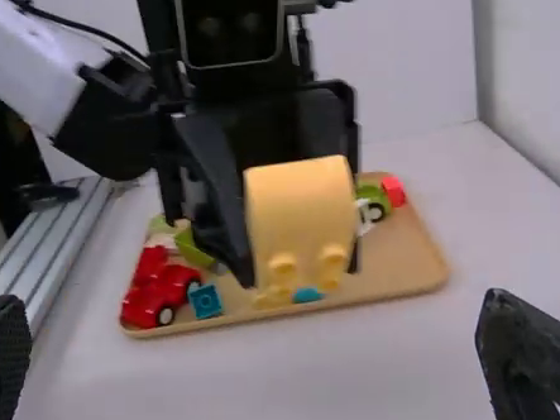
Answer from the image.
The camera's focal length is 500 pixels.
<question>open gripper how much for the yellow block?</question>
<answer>about 32 mm</answer>
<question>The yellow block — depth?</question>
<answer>about 149 mm</answer>
